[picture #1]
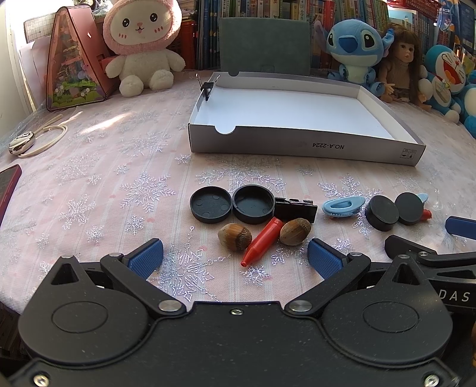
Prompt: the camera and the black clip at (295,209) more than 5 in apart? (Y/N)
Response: Y.

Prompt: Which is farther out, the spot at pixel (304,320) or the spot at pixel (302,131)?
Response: The spot at pixel (302,131).

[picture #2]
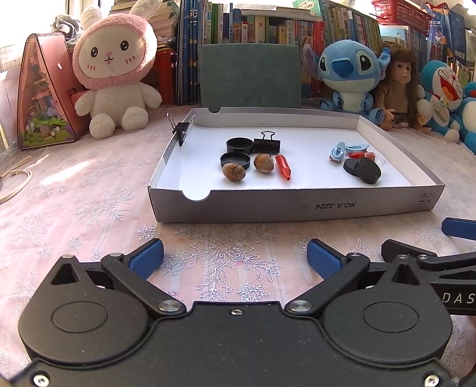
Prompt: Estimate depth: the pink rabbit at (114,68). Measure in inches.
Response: 11.8 in.

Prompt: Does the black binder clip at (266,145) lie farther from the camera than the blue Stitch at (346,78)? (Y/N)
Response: N.

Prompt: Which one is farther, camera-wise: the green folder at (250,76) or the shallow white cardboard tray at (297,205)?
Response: The green folder.

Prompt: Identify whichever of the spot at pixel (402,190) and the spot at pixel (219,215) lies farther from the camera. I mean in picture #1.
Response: The spot at pixel (402,190).

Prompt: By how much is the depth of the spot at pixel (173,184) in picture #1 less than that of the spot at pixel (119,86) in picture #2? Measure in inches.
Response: 5.3 in.

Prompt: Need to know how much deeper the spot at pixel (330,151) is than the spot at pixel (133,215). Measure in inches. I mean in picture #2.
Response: 4.1 in.

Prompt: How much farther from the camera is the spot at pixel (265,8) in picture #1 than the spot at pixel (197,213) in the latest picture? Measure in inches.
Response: 10.5 in.

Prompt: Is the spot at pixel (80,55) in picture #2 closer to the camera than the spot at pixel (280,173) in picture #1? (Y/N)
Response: N.

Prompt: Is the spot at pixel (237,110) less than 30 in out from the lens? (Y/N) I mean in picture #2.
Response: Y.

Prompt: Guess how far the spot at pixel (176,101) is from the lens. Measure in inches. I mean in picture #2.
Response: 19.1 in.

